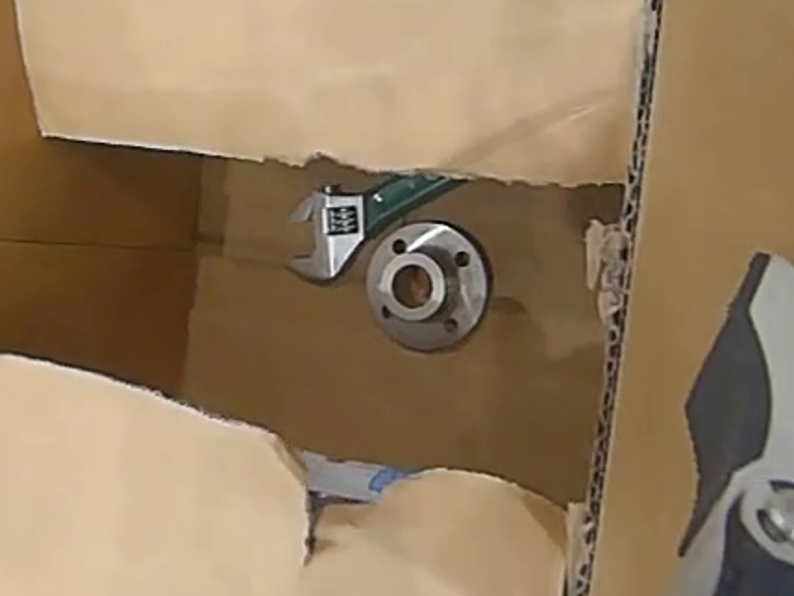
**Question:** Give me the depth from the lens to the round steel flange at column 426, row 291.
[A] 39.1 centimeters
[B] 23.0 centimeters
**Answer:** [A] 39.1 centimeters

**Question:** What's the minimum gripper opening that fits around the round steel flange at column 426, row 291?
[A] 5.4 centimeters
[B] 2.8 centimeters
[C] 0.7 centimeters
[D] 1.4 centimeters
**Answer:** [A] 5.4 centimeters

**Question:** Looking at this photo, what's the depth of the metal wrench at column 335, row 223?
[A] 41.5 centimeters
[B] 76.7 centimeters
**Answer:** [A] 41.5 centimeters

